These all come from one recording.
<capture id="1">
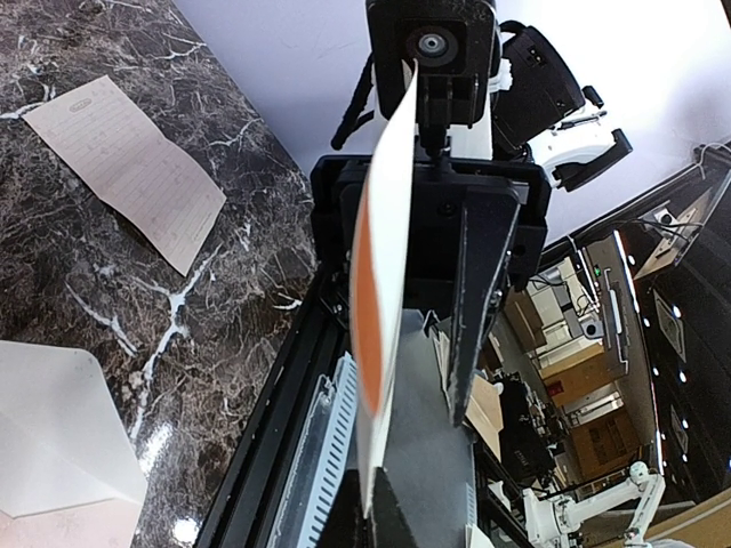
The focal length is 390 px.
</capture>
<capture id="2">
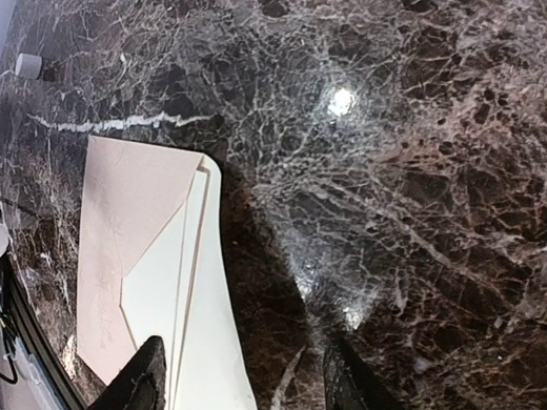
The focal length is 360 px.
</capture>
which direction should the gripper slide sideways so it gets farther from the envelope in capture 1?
Right

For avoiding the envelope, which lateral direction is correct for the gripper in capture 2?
Right

